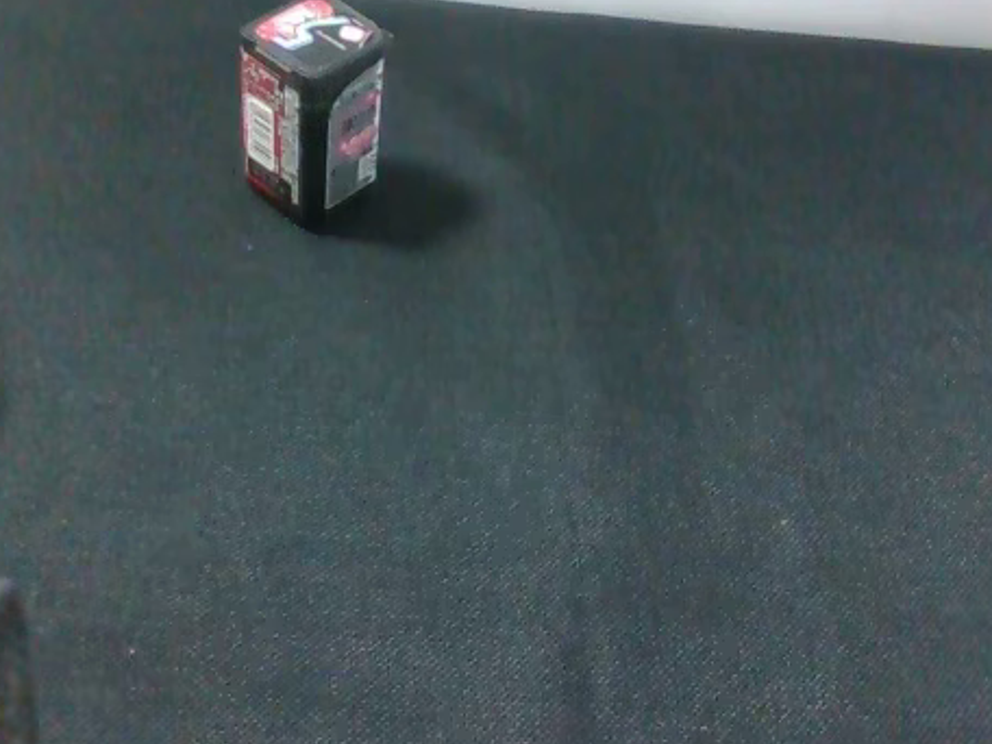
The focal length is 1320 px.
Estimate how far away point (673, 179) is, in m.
0.584
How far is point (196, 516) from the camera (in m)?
0.438
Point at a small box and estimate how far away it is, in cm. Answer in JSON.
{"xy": [312, 105], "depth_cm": 48.7}
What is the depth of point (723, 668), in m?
0.426
